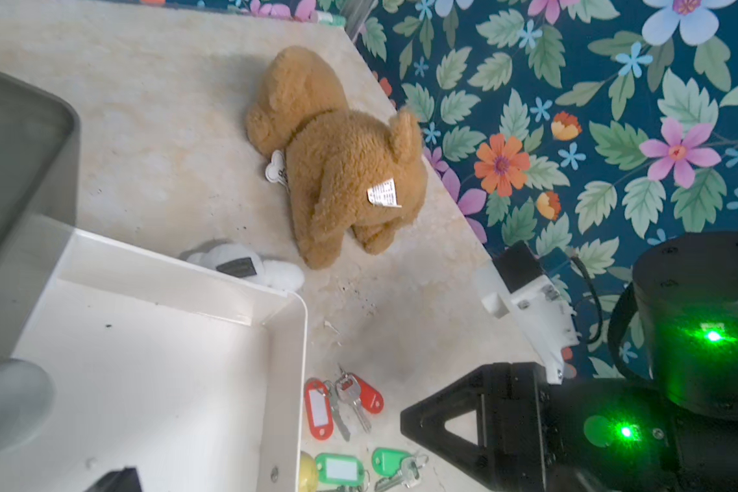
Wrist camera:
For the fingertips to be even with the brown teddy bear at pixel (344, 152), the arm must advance 13.2 inches.
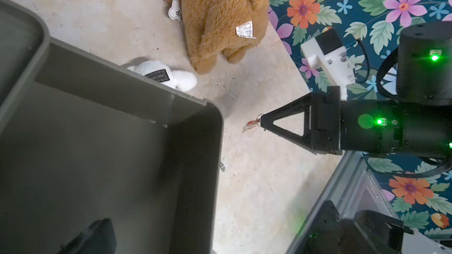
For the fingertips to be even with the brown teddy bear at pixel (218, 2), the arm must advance 12.7 inches.
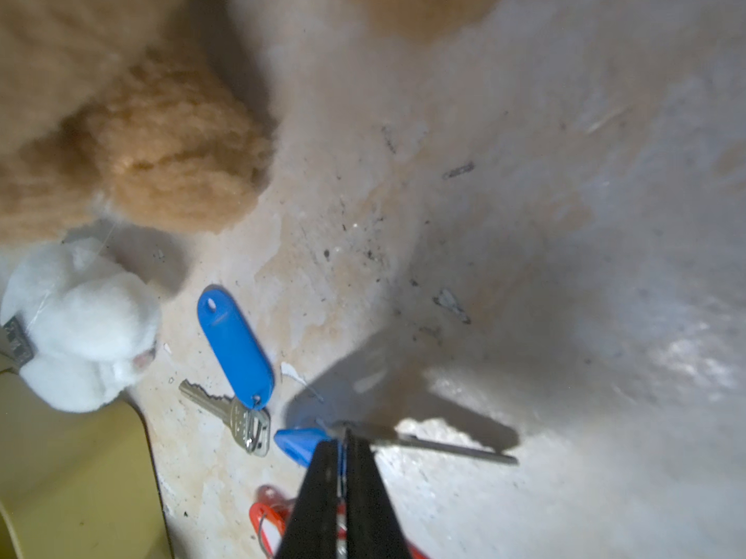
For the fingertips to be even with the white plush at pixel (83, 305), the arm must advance 1.7 inches.
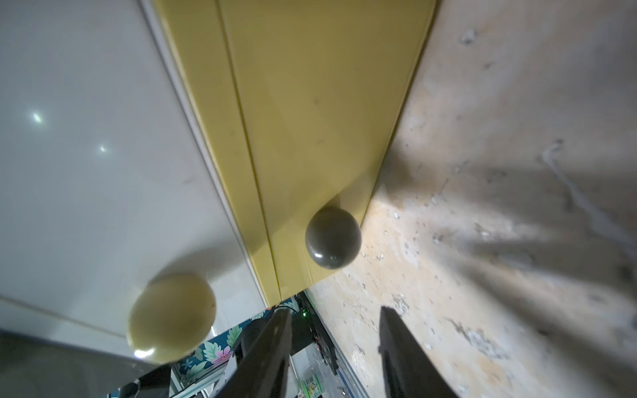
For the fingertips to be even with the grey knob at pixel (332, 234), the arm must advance 0.9 inches.
